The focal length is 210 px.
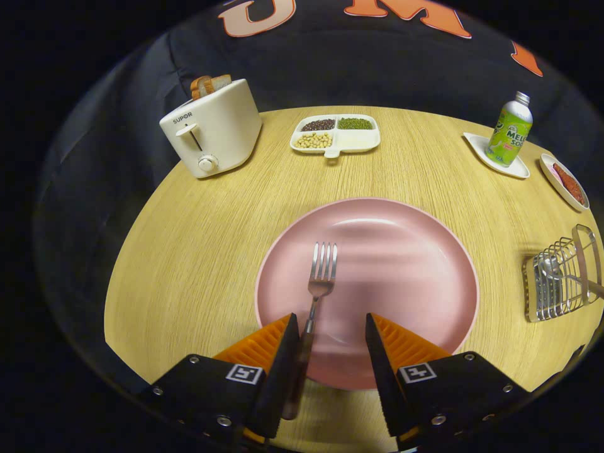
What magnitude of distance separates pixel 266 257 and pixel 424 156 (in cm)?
30.3

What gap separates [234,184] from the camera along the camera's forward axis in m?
0.328

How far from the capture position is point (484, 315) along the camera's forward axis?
0.422 ft

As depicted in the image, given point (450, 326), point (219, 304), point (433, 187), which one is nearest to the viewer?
point (450, 326)

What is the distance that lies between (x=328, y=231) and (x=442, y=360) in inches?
7.15

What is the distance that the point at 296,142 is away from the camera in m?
0.342

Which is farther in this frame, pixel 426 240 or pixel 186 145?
pixel 186 145

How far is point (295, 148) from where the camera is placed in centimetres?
32.3

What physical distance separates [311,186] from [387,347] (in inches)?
9.70

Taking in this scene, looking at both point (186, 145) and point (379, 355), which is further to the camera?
point (186, 145)

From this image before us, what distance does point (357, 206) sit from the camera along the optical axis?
220 mm

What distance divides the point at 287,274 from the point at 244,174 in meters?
0.225

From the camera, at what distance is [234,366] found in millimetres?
66

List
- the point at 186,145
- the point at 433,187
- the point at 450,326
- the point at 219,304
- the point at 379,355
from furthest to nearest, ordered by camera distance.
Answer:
the point at 186,145, the point at 433,187, the point at 219,304, the point at 450,326, the point at 379,355

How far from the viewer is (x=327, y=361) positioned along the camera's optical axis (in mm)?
144

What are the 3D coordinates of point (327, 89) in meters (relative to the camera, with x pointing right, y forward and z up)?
(0.059, 0.514, 0.502)

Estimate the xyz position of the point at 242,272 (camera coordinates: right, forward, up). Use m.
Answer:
(-0.070, 0.228, -0.060)

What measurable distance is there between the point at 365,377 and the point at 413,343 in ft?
0.268

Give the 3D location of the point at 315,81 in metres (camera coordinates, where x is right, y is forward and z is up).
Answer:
(0.018, 0.495, 0.528)

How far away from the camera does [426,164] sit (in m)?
0.270

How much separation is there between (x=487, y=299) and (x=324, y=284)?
182 millimetres

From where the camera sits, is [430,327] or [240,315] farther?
[240,315]

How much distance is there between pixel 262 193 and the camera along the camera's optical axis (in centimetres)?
29.8
